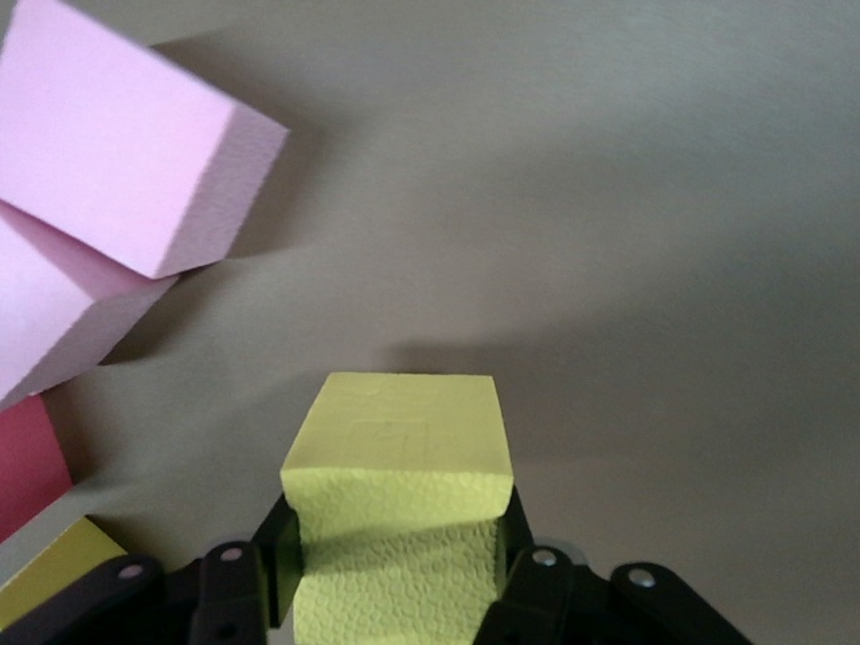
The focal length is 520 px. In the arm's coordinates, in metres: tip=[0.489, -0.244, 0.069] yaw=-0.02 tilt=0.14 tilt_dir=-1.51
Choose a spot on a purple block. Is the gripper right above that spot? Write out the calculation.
Purple block: at (126, 153)
Going straight down, the gripper lands at: (401, 524)
Error right in the picture ≈ -0.077 m
Error up in the picture ≈ 0.114 m
Picture right, in the arm's axes = (cos(yaw), sin(yaw)) = (cos(-0.02), sin(-0.02)) = (1.000, -0.020)
Picture up, in the arm's axes = (-sin(yaw), cos(yaw)) = (0.020, 1.000)
Move = error right × picture right + error up × picture up = -0.077 × (1.000, -0.020) + 0.114 × (0.020, 1.000) = (-0.075, 0.116) m
Target = tip + move = (0.489, -0.244) + (-0.075, 0.116) = (0.414, -0.128) m
Distance to move = √((-0.075)² + 0.116²) = 0.138 m
Lined up (within 0.02 m)? 0.138 ≥ 0.02, so no
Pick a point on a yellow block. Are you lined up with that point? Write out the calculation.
Yellow block: at (82, 547)
Going straight down, the gripper lands at: (401, 524)
Error right in the picture ≈ -0.152 m
Error up in the picture ≈ -0.053 m
Picture right, in the arm's axes = (cos(yaw), sin(yaw)) = (cos(-0.02), sin(-0.02)) = (1.000, -0.020)
Picture up, in the arm's axes = (-sin(yaw), cos(yaw)) = (0.020, 1.000)
Move = error right × picture right + error up × picture up = -0.152 × (1.000, -0.020) + (-0.053) × (0.020, 1.000) = (-0.153, -0.050) m
Target = tip + move = (0.489, -0.244) + (-0.153, -0.050) = (0.336, -0.294) m
Distance to move = √((-0.153)² + (-0.050)²) = 0.161 m
Lined up (within 0.02 m)? 0.161 ≥ 0.02, so no
